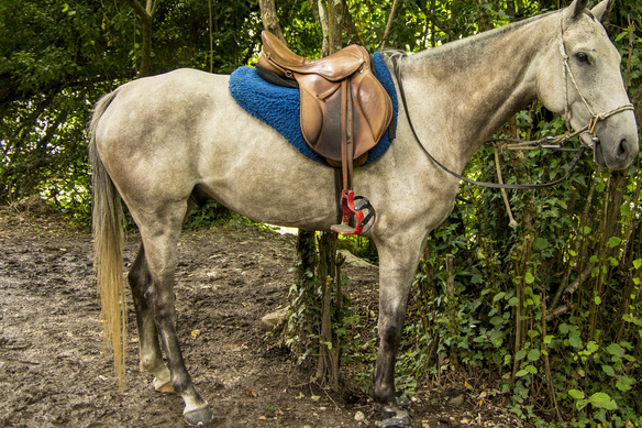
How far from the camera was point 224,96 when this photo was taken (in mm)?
2673

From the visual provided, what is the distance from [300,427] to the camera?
285cm

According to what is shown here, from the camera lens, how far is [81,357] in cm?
348

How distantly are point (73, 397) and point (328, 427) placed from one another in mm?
1484

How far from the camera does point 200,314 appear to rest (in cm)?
451

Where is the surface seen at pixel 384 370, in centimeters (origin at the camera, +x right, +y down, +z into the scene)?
(36, 89, 282)

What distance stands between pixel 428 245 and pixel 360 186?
3.41ft

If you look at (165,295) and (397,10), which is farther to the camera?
(397,10)

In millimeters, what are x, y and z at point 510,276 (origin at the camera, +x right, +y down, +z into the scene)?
(1201, 396, 3089)

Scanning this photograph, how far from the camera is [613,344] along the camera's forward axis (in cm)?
274

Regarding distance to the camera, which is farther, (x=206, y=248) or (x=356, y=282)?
(x=206, y=248)

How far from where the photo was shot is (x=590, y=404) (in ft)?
9.90

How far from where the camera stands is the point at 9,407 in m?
2.78

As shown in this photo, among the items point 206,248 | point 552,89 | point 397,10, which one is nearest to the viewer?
point 552,89

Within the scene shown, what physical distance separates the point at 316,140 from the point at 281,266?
3743 millimetres

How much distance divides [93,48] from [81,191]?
2.14m

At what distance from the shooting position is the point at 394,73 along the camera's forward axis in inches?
106

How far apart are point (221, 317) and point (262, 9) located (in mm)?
2562

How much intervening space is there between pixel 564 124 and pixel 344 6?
5.39 feet

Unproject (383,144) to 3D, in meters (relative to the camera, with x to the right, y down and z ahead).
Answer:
(0.32, -0.35, 2.53)

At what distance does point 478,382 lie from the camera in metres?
3.24

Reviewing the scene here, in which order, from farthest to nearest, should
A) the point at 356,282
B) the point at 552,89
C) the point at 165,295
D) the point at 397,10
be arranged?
the point at 356,282, the point at 397,10, the point at 165,295, the point at 552,89

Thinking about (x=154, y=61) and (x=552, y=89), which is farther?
(x=154, y=61)
